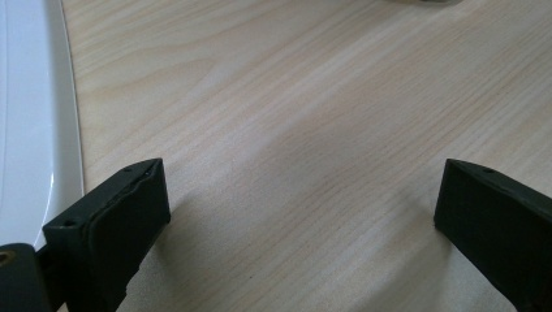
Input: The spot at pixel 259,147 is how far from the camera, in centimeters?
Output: Depth: 11.3cm.
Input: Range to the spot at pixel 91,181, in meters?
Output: The depth is 0.108m.
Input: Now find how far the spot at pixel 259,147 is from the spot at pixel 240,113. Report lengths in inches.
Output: They're about 0.7in apart.
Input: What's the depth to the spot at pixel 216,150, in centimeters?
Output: The camera is 11.3cm from the spot at pixel 216,150.
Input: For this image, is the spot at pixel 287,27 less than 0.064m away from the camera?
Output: no
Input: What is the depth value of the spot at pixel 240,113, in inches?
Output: Looks like 4.7in.
